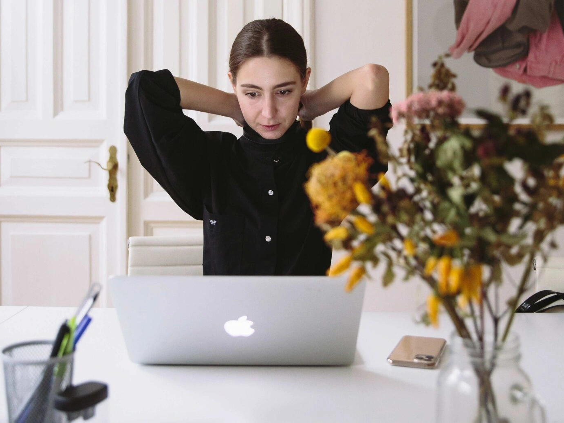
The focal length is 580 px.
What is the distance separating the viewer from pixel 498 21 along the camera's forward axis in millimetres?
2495

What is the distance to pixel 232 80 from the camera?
59.5 inches

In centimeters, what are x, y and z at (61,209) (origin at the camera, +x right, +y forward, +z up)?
(-101, 267, 1)

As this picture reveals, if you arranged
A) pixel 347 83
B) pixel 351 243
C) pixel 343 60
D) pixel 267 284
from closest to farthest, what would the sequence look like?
pixel 351 243 < pixel 267 284 < pixel 347 83 < pixel 343 60

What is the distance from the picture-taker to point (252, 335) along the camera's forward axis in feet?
3.00

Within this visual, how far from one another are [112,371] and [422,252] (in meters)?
0.64

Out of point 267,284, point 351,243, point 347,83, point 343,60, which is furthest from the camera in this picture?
point 343,60

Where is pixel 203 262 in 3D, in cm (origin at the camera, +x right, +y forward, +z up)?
(-23, 169, -15)

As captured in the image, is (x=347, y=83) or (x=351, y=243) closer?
(x=351, y=243)

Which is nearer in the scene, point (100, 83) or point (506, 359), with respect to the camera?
point (506, 359)

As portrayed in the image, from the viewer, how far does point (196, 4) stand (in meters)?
2.60

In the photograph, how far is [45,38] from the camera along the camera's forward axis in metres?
2.64

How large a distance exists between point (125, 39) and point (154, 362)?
196 centimetres

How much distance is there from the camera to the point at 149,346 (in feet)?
3.10

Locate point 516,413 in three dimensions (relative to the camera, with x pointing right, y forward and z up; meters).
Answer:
(0.22, 0.55, -0.19)

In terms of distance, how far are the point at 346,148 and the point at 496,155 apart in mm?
1067

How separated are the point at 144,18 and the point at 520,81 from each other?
169 cm

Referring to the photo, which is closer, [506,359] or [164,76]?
[506,359]

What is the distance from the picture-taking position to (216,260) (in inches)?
61.8

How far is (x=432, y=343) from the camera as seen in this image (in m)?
1.07

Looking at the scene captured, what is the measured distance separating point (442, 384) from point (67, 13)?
2586 millimetres

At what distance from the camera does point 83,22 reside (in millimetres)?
2638

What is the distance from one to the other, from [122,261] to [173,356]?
178 centimetres
